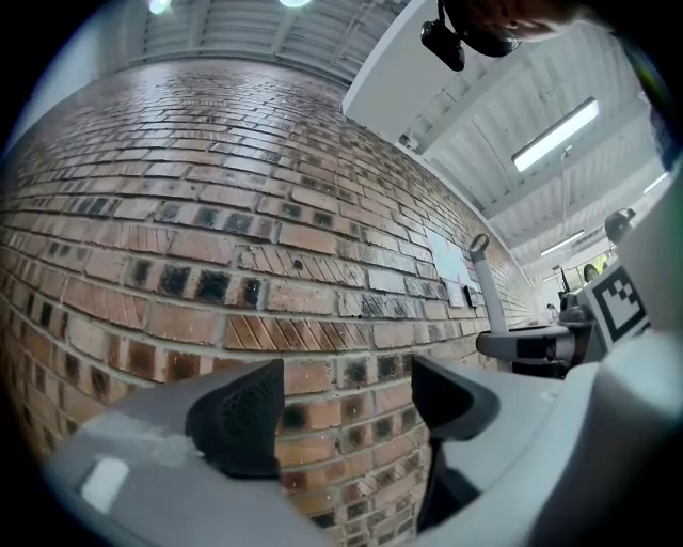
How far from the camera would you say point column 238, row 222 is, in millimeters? 250 mm
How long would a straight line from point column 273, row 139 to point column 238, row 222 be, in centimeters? 35.4 cm
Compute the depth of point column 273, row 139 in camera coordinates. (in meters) 0.380 m
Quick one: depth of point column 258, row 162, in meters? 0.321 m
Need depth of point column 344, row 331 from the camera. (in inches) 10.7 in
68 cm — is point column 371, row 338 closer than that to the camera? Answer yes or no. Yes
